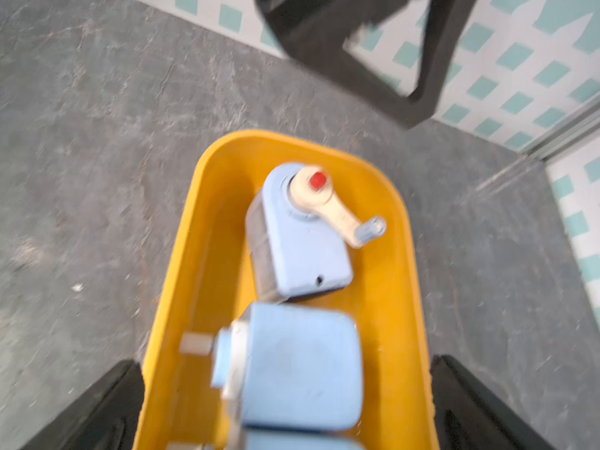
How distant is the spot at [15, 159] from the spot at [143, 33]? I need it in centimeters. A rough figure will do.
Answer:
about 18cm
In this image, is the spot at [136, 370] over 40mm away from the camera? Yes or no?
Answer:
yes
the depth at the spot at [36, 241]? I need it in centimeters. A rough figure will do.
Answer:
about 21cm
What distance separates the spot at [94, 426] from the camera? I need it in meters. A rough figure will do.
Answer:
about 0.08m
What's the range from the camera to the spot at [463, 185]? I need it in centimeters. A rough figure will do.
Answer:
about 39cm
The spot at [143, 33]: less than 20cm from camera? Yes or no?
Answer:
no
